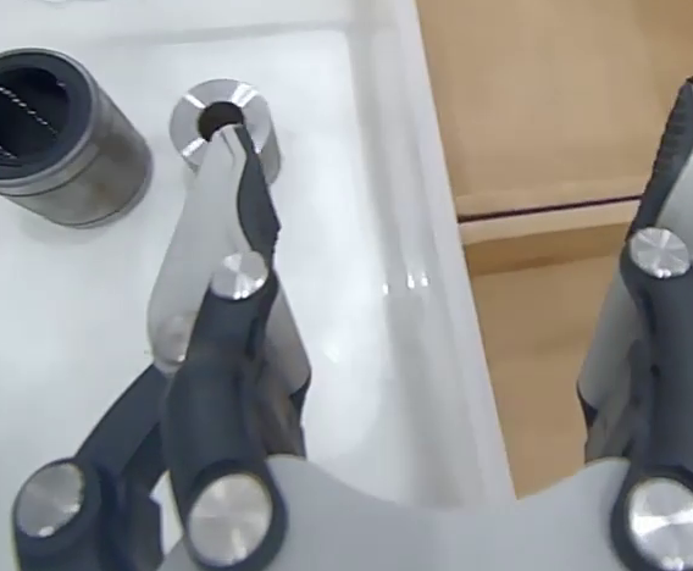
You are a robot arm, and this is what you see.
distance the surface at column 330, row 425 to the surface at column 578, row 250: 13.1 cm
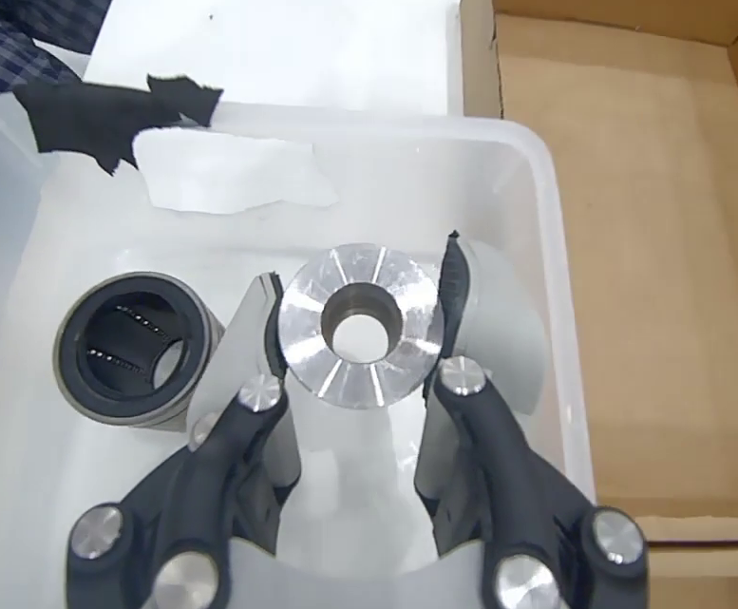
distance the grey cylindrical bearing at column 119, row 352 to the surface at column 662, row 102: 34.9 cm
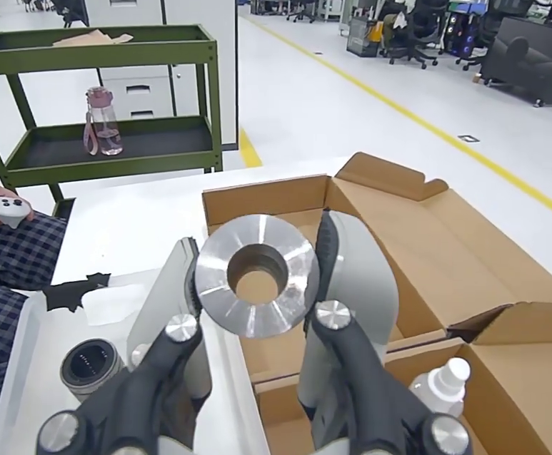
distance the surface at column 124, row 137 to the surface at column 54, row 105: 195.3 cm
